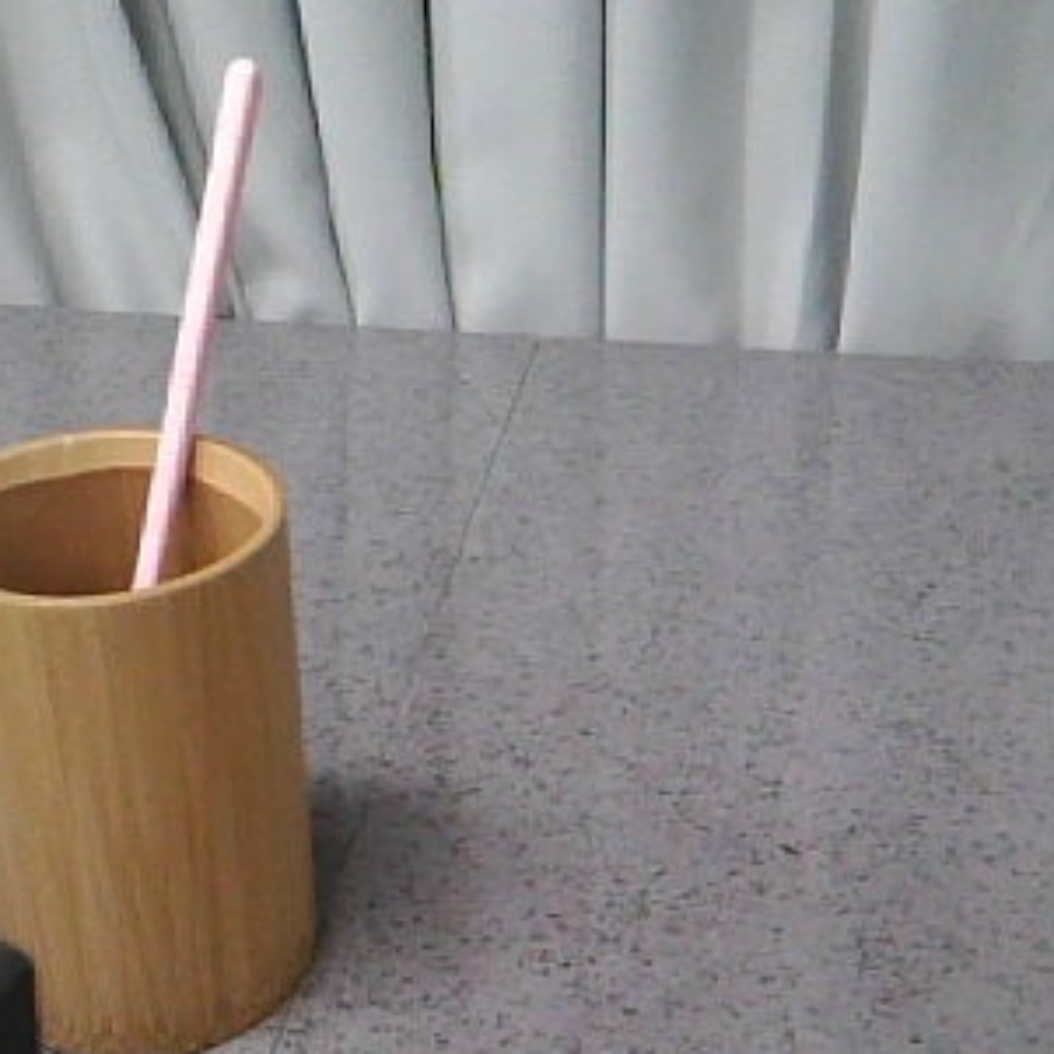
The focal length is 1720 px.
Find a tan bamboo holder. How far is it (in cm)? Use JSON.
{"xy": [120, 719], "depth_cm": 36.6}
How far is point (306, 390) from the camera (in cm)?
75.3
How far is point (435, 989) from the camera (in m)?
0.436
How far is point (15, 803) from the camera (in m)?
0.381
